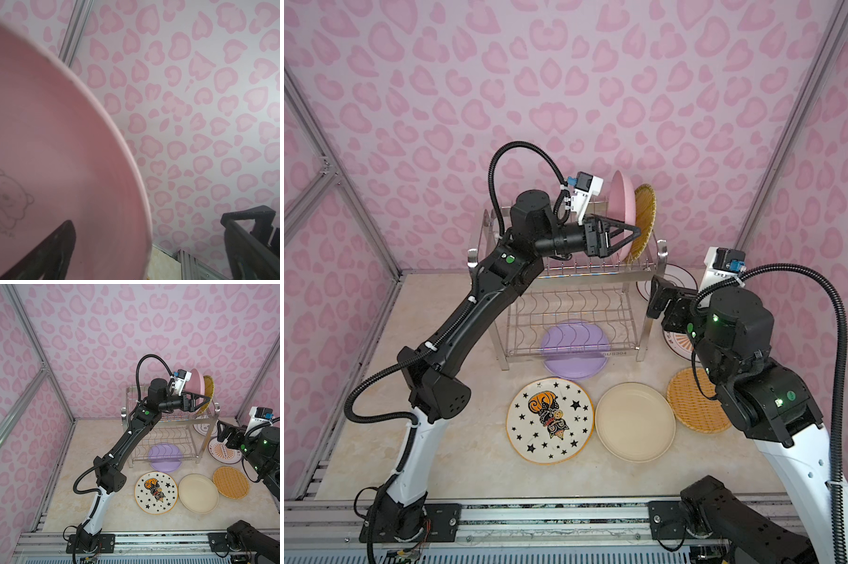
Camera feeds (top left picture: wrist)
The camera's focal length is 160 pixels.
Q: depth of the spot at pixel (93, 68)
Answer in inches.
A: The spot at pixel (93, 68) sits about 20.8 in away.
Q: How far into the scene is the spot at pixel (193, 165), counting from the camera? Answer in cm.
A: Roughly 57.5 cm from the viewpoint.
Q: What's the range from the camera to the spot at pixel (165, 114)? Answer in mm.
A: That's 537 mm.
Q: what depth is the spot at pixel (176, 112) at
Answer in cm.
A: It's roughly 52.8 cm from the lens.
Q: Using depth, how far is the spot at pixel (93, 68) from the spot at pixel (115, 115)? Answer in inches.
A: approx 6.3 in
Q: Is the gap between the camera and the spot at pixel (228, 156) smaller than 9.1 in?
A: nope
